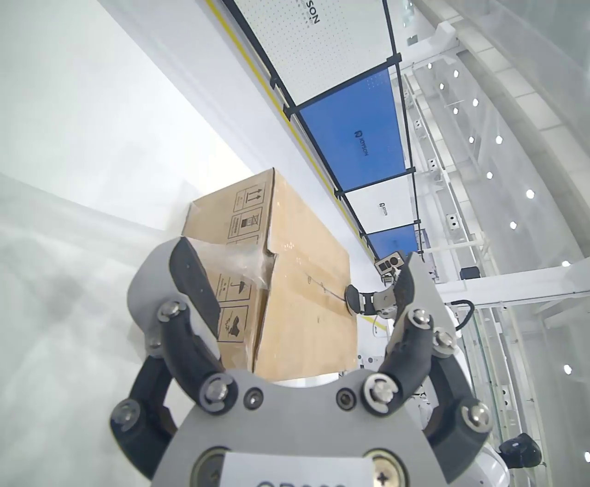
what is distance of the box at [299, 259] to the camera
Measure in inches.

11.4 in

In terms of distance to the camera, which is greater: pixel [168, 68] or pixel [212, 146]?

Pixel [168, 68]

Is distance camera to pixel [492, 325] smaller than 100 in?

Nope

How much distance lies between pixel [185, 129] and the box at [299, 259], point to point? Measure in inches.

12.1 in

What's the depth to pixel [185, 129]? Measure in inches.

14.7 in

